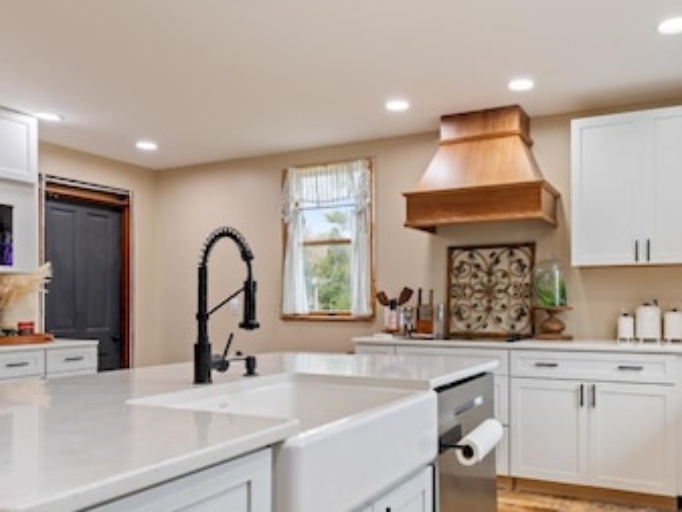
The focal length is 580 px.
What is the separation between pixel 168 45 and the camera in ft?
10.5

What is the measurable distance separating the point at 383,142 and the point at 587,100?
5.27 ft

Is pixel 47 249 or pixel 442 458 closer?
pixel 442 458

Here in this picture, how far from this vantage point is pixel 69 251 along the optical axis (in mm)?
5206

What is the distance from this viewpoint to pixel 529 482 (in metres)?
3.38

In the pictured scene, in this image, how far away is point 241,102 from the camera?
398 centimetres

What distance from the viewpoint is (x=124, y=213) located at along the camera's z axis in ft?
18.6

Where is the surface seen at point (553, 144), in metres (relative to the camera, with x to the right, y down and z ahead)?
(1.49, -0.77, 3.95)

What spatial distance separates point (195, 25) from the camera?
295 cm

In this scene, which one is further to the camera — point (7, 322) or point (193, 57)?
point (7, 322)

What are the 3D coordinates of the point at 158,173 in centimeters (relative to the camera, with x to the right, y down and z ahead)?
(-166, -75, 592)

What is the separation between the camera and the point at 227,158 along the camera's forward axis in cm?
547

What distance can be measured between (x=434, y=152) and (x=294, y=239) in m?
1.38

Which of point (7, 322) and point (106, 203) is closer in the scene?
point (7, 322)

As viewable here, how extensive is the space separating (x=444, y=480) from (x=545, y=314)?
92.5 inches

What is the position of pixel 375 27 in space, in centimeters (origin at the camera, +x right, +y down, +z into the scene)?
(18, -106, 286)

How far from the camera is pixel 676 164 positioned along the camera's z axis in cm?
326

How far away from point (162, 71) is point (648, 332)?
10.6ft

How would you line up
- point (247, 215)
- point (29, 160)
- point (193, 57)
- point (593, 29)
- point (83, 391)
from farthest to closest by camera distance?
point (247, 215) → point (29, 160) → point (193, 57) → point (593, 29) → point (83, 391)

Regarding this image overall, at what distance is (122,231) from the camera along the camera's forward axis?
5.67m

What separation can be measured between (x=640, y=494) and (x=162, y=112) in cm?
386

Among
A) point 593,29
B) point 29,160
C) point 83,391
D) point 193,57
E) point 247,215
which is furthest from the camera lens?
point 247,215

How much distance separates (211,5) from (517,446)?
2833mm
